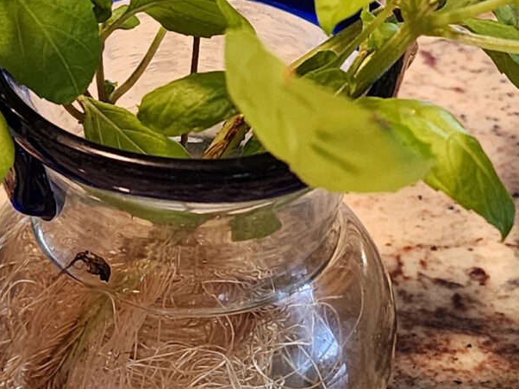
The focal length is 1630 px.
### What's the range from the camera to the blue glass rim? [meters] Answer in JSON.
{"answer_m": 0.390}

